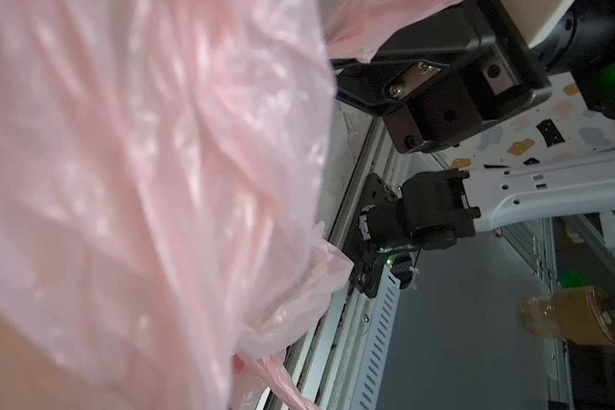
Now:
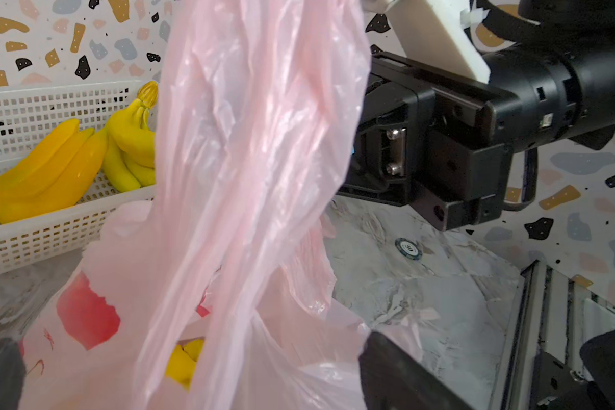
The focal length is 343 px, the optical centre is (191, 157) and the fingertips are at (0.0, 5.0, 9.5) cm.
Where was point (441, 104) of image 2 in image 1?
[485, 56]
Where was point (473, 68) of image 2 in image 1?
[541, 31]
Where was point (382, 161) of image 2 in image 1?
[390, 81]
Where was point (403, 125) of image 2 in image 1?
[444, 67]
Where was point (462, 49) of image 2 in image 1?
[559, 9]
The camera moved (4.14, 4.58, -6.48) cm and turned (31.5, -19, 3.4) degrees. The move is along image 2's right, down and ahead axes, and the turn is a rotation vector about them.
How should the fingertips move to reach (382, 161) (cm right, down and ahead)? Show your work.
Match in image 1: (390, 81)
Lens distortion: small
Corrected for the turn = (390, 81) rotated by (-31.5, 19, -3.4) degrees = (596, 263)
Parallax in x = 596 - 382 = 214 px
Pixels from centre = 596 - 191 = 405 px
Depth = (focal length * move right - pixels from centre * move ahead) / parallax = (343 * 4.14 - 405 * (-6.48)) / 214 = (1420.02 - (-2624.4)) / 214 = 4044.42 / 214 = 18.9 cm
Right of the camera = (x - centre x) * depth / focal length = (382 - 191) * 18.9 / 343 = 10.5 cm
Down from the camera = (y - centre y) * depth / focal length = (161 - 157) * 18.9 / 343 = 0.2 cm
Offset = (right, down, depth) - fingertips = (10.5, 0.2, 18.9) - (0.0, 5.0, 9.5) = (10.5, -4.8, 9.4) cm
Would the fingertips close on that exact spot? no
